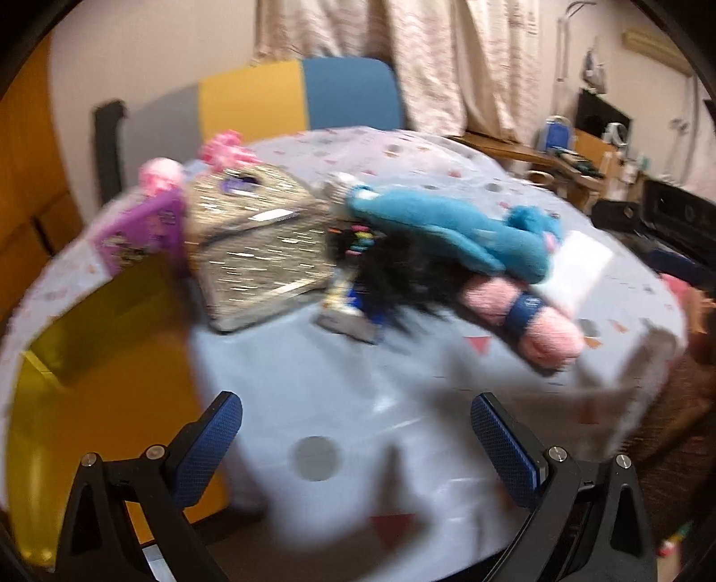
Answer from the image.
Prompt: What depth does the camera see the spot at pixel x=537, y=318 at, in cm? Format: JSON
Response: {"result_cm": 19.3}

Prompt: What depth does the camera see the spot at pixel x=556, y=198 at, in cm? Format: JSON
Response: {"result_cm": 51.7}

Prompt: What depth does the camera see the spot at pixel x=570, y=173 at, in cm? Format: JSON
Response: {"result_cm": 109.9}

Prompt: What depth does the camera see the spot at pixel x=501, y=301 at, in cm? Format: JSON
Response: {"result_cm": 21.4}

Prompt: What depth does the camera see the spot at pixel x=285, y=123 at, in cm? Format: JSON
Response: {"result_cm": 76.9}

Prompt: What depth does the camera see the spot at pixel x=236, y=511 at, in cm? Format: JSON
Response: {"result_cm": 12.7}

